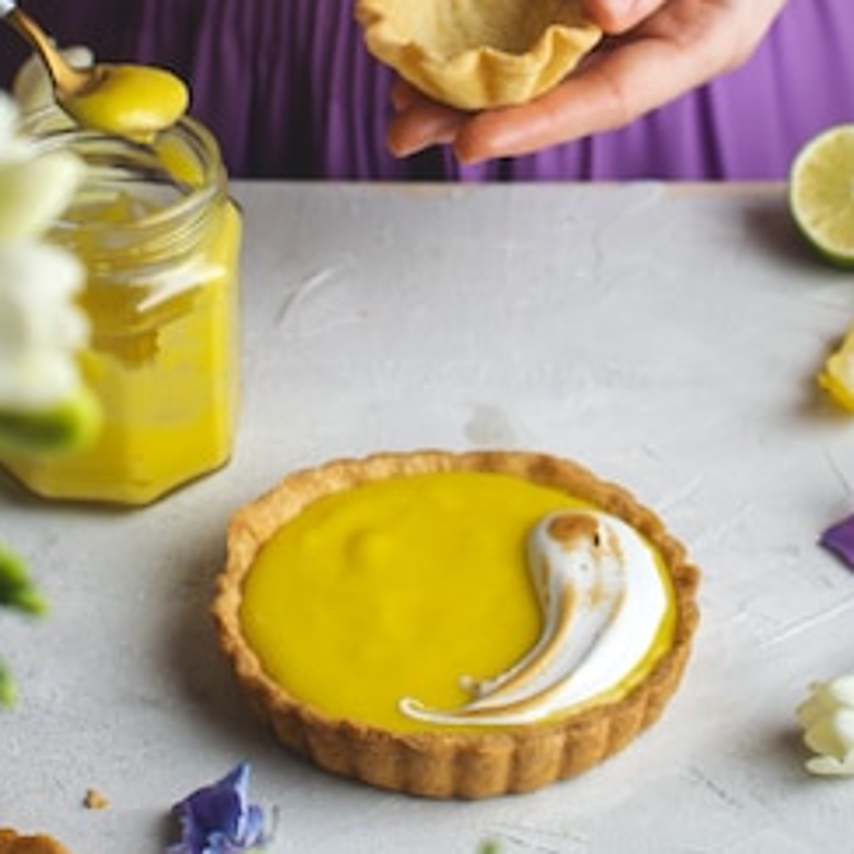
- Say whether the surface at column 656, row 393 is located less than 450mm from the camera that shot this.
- nope
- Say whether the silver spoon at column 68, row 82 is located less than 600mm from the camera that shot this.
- nope
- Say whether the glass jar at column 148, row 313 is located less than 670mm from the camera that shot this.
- nope
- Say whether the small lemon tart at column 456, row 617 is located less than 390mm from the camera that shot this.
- nope
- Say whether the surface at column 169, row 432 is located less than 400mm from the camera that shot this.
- nope
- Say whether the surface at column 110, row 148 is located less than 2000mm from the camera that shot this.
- yep
